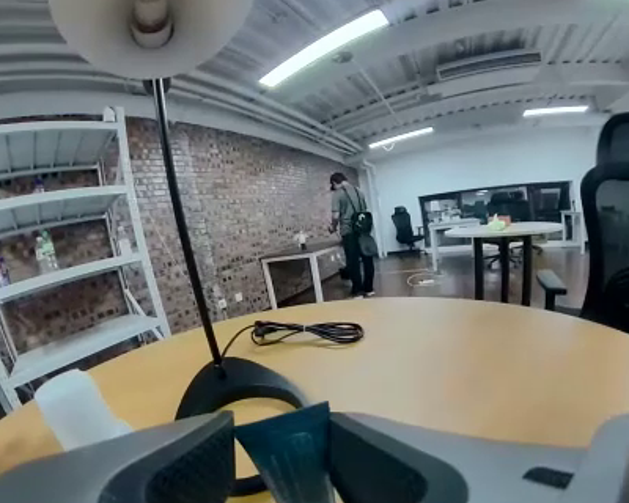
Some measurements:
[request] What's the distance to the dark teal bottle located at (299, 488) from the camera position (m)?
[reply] 0.074 m
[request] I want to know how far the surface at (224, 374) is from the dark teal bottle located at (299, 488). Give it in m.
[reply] 0.229 m
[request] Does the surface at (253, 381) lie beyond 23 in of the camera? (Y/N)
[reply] N
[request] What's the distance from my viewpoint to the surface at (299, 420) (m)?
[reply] 0.081 m
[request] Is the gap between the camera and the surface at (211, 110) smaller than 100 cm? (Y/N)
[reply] N
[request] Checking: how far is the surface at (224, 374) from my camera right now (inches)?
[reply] 10.4 in
